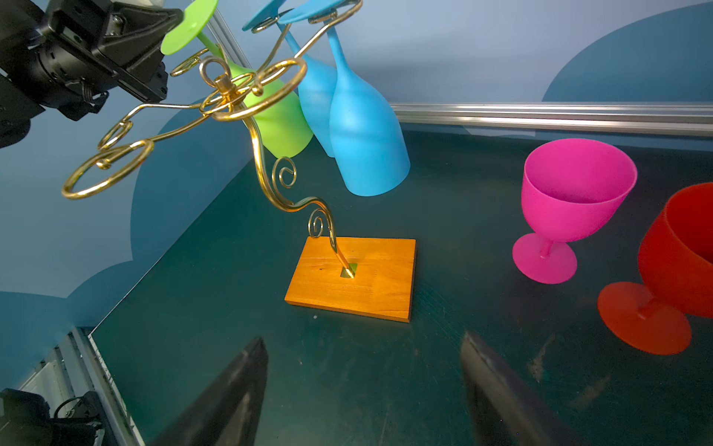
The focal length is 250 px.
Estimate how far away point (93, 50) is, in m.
0.24
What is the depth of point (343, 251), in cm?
45.1
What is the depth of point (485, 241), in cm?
40.0
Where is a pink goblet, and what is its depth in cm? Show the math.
Position in the image: (580, 175)
Opposite edges: (516, 266), (600, 142)
Apparent size = sqrt((600 - 516)^2 + (266 - 142)^2) = 150 px
Actual size ≈ 18.0 cm
Distance = focal length * actual size / apparent size = 250 * 18.0 / 150 = 30.0 cm
